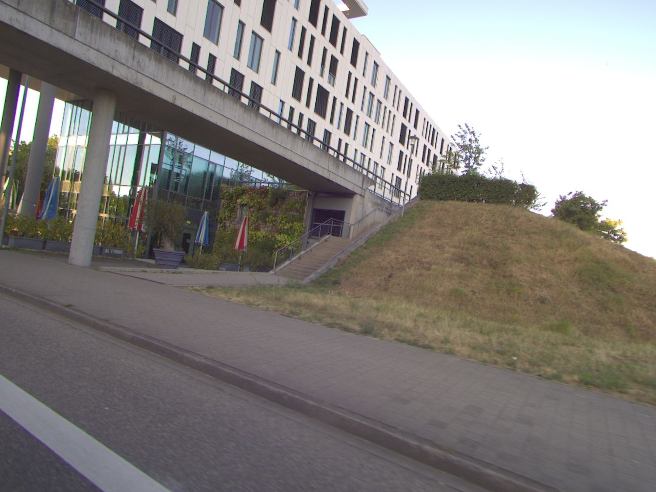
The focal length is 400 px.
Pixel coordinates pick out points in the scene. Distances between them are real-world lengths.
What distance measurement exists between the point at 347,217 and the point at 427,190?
4.97m

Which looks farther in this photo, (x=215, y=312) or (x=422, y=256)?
(x=422, y=256)

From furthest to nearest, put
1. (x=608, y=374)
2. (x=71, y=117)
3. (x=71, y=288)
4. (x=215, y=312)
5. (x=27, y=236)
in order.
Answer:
(x=71, y=117)
(x=27, y=236)
(x=71, y=288)
(x=215, y=312)
(x=608, y=374)

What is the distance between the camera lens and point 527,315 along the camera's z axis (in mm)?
12569

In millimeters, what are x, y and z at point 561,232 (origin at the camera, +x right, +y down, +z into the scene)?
(10718, -604, 17937)

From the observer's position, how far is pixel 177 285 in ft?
36.8

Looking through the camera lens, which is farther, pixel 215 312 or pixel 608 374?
pixel 215 312

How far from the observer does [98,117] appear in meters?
13.5

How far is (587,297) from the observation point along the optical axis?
1331 cm

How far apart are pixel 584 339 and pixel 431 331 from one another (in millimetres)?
5213

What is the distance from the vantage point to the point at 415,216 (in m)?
21.4

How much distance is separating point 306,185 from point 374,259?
28.7 feet

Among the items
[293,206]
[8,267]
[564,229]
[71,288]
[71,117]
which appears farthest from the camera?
[71,117]

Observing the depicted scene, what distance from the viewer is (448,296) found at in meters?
13.9

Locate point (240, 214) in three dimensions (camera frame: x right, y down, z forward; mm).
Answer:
(-6253, -2170, 29658)

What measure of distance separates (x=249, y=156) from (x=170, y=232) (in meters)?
5.05

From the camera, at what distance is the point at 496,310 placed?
508 inches

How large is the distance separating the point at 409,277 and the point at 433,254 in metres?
2.44

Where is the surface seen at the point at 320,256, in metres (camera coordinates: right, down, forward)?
(-0.36, 0.48, 20.36)

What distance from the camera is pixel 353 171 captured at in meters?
23.7

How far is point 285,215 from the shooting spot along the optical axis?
27.0 meters

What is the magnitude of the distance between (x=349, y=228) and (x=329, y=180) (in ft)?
12.3

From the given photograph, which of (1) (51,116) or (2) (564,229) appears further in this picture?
(1) (51,116)
